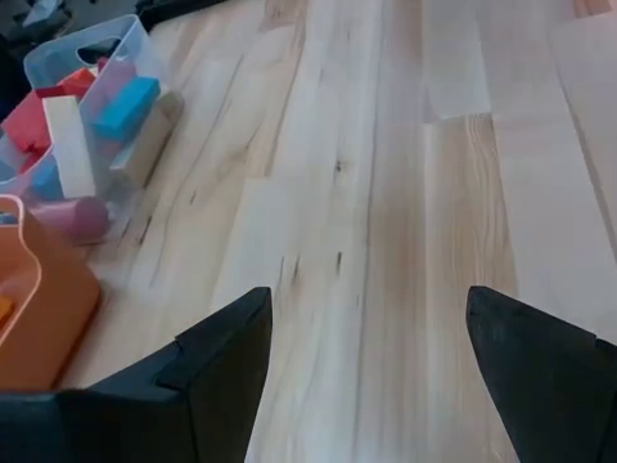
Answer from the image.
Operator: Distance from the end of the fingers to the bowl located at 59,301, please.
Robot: Around 22.8 cm to the bowl.
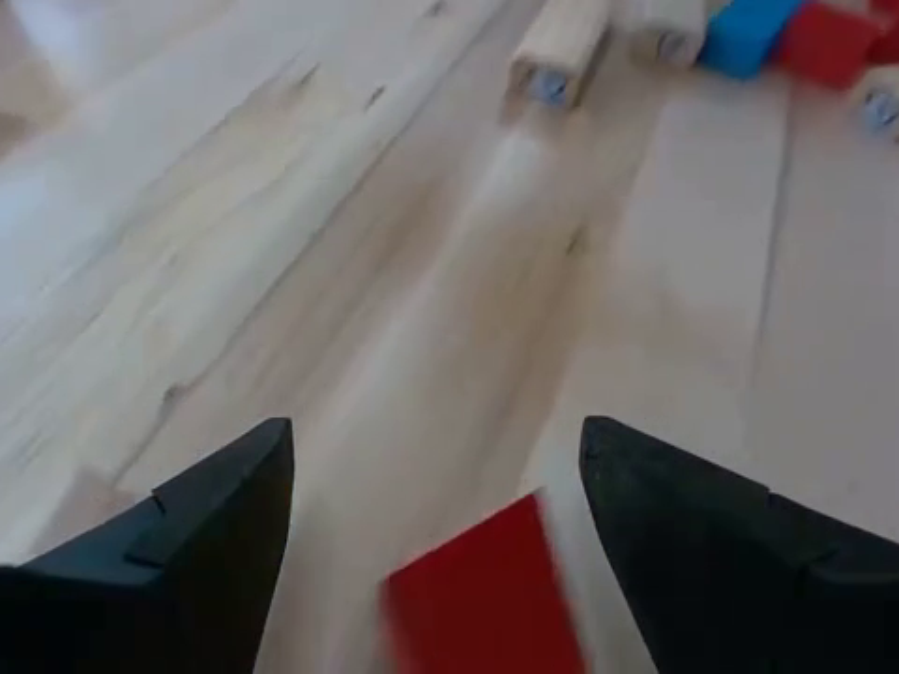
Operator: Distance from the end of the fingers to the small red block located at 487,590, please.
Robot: Around 2.9 cm to the small red block located at 487,590.
